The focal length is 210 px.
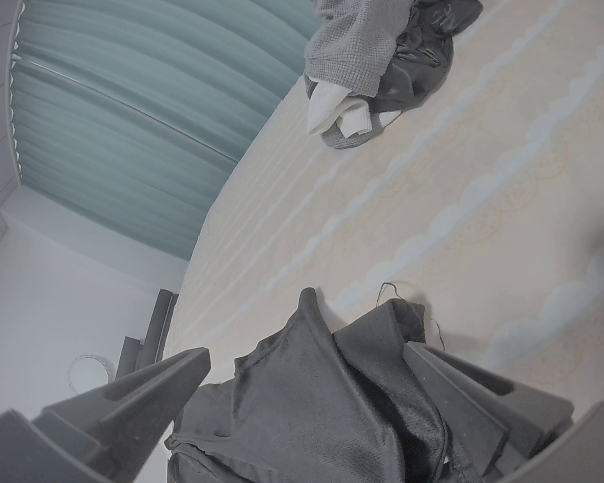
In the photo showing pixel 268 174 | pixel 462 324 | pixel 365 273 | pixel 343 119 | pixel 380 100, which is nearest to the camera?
pixel 462 324

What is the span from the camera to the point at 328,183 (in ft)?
0.830

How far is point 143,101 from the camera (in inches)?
46.82

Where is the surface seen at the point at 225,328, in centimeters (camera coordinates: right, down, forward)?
(-13.5, 15.3, 34.6)

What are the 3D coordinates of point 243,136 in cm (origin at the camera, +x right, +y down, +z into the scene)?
(-43.8, -78.9, 147.7)

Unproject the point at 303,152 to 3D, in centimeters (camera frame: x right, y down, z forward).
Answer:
(0.3, -15.9, 36.6)

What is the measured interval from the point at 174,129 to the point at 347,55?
1.760 meters

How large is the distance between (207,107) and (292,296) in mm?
1627

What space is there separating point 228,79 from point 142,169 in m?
1.134

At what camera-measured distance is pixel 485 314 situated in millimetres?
82

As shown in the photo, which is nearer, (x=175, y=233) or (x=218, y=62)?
(x=218, y=62)

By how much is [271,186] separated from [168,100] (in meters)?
1.509

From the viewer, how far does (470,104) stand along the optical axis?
0.124 metres

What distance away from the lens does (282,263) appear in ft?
0.880

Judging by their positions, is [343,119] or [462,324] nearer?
[462,324]

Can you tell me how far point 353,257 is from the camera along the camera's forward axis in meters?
0.174

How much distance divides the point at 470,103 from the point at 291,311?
251 mm

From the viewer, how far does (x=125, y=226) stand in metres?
2.024

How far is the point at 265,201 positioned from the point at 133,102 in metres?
1.726

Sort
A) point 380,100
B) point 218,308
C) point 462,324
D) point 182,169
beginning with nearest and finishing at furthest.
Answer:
point 462,324
point 380,100
point 218,308
point 182,169

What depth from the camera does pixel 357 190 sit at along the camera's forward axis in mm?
204

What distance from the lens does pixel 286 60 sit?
43.76 inches

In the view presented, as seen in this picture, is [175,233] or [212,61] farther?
[175,233]
